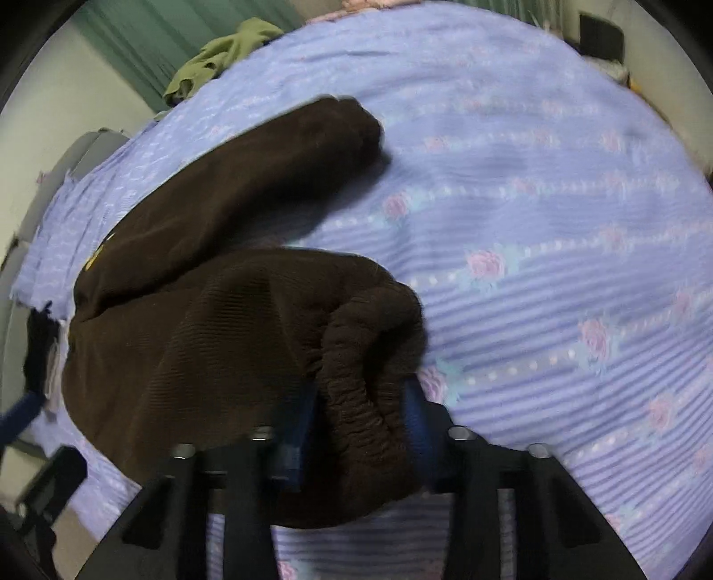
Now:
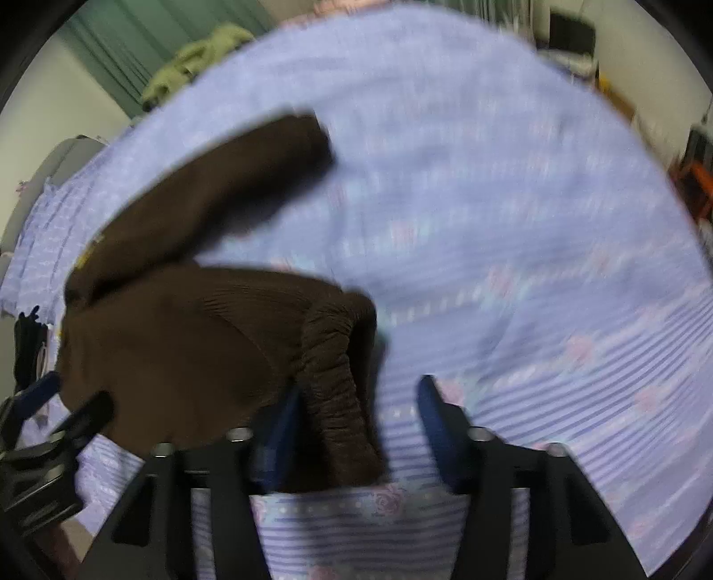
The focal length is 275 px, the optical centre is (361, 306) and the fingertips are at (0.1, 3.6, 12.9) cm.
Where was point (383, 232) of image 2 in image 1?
[458, 261]
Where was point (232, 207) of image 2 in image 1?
[261, 213]
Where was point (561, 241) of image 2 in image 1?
[651, 289]
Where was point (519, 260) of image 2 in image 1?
[613, 312]
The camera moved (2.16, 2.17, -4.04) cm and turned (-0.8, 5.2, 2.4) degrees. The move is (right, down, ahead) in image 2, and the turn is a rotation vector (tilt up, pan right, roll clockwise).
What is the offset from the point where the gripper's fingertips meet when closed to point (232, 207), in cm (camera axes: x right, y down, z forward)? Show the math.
In image 1: (261, 213)
Lens distortion: too large to triangulate
Estimated depth ≈ 19.3 cm
Right of the camera ≈ -10.3 cm
Down from the camera ≈ -7.9 cm
Offset = (right, down, depth) - fingertips = (-10.3, -7.9, 19.3) - (0.1, 3.6, 12.9) = (-10.4, -11.5, 6.4) cm
If I closed now, would that point be between the fingertips? no
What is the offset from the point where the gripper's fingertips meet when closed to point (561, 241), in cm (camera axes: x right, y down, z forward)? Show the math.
In image 1: (651, 289)
Lens distortion: too large to triangulate
Estimated depth ≈ 14.5 cm
Right of the camera ≈ 13.5 cm
Down from the camera ≈ -4.3 cm
Offset = (right, down, depth) - fingertips = (13.5, -4.3, 14.5) - (0.1, 3.6, 12.9) = (13.4, -7.9, 1.6) cm
If I closed now, would that point be between the fingertips? no
